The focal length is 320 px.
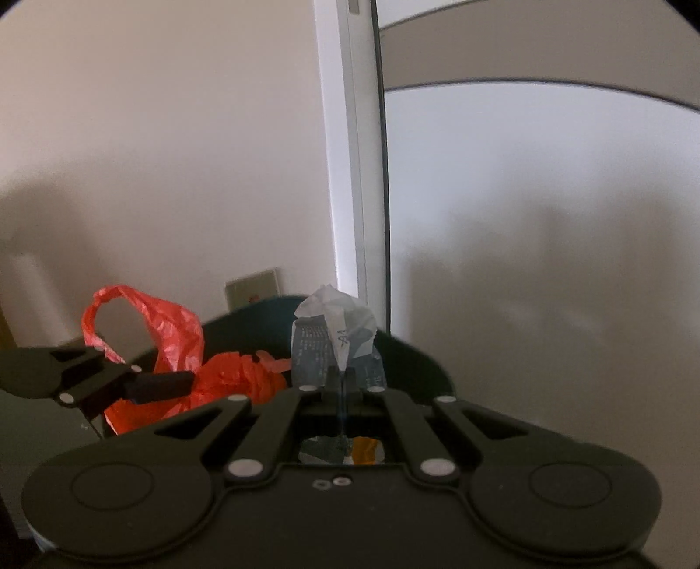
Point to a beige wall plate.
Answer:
(253, 287)

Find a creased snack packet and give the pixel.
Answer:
(335, 337)

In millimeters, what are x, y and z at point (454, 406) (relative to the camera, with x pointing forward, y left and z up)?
(87, -33, -29)

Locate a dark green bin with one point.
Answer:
[420, 372]

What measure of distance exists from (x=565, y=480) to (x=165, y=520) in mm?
75

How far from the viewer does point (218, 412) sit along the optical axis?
0.085 metres

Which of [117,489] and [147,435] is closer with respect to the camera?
[117,489]

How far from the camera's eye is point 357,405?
102 mm

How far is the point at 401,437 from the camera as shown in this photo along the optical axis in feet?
0.232

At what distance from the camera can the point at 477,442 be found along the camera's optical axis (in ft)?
0.215

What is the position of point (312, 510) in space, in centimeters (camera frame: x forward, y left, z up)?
(4.7, 0.5, -3.5)

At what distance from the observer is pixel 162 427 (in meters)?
0.071

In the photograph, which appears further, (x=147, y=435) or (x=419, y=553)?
(x=147, y=435)

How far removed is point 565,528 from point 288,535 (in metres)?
0.046

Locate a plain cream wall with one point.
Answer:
(153, 153)

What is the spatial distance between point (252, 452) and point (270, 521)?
0.071 ft

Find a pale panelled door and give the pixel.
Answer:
(547, 219)

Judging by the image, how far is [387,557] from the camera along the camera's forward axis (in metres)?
0.036

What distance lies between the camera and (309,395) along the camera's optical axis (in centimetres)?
10.1

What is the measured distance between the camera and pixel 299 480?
55mm
